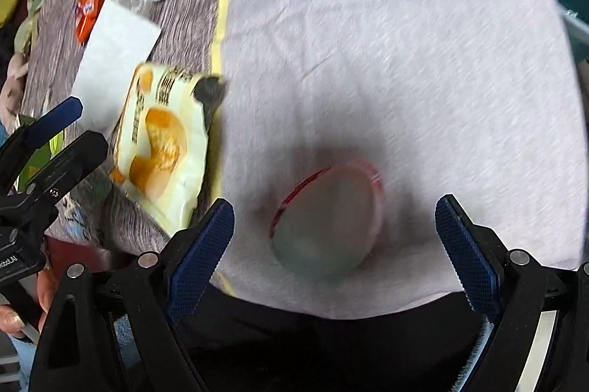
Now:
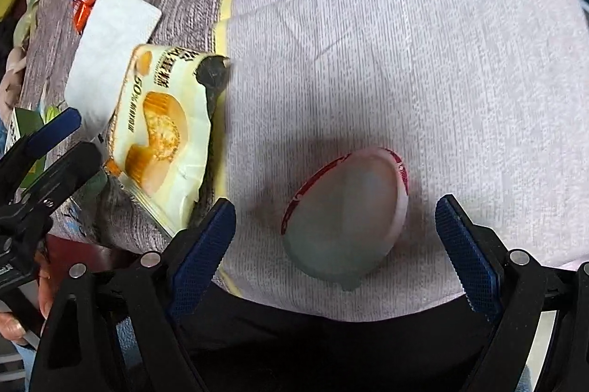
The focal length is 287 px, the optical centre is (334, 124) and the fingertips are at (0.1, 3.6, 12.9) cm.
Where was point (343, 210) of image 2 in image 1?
[324, 217]
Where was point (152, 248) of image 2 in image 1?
[151, 249]
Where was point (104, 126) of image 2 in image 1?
[108, 134]
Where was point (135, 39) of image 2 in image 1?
[136, 55]
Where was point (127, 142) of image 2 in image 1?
[131, 152]
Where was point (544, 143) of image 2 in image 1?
[516, 156]
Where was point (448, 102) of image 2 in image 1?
[424, 118]
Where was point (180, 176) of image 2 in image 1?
[180, 185]
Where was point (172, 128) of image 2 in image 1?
[173, 141]
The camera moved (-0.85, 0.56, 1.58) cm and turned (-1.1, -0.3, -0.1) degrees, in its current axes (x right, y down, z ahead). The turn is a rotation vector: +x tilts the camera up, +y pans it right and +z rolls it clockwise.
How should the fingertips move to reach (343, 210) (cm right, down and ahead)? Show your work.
Same point in image 1: (324, 217)
Lens distortion: small
Corrected for the turn = (324, 217) rotated by (1.1, 0.3, 0.1) degrees = (325, 211)
Shift in x = 325 − 343 = -18 px
Pixels from centre = 325 − 334 = -9 px
Depth = (focal length × move right − pixels from centre × move ahead) ÷ shift = (287 × (-0.85) − (-9) × 1.58) ÷ (-18) = (-243.95 − (-14.22)) ÷ (-18) = -229.73 ÷ (-18) = 12.8 cm
Right of the camera ≈ 0.4 cm
Down from the camera ≈ 4.0 cm
From the fingertips = (right, down, depth) − fingertips = (0.4, 4.0, 12.8) − (0.1, 3.6, 12.9) = (0.3, 0.4, -0.1) cm
Is that point where the fingertips would close? yes
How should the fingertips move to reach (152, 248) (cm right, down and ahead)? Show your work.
Same point in image 1: (151, 249)
Lens distortion: too large to triangulate
Depth ≈ 16.4 cm
Right of the camera ≈ -13.4 cm
Down from the camera ≈ 9.1 cm
From the fingertips = (right, down, depth) − fingertips = (-13.4, 9.1, 16.4) − (0.1, 3.6, 12.9) = (-13.5, 5.5, 3.5) cm
Is that point where the fingertips would close? no
